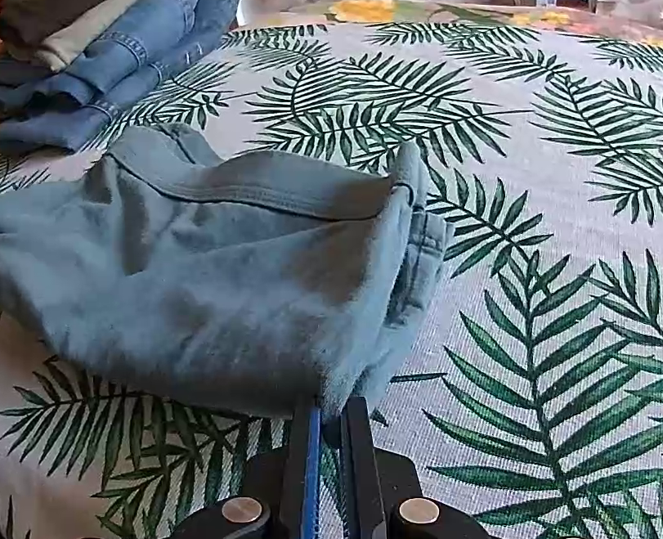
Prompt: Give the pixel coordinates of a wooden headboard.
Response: Not visible.

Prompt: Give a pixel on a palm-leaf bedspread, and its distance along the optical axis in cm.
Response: (620, 234), 22.0 cm

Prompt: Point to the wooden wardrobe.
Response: No wooden wardrobe visible.

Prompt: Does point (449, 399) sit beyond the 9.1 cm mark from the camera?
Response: Yep.

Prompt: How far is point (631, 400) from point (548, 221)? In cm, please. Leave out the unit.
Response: 10.4

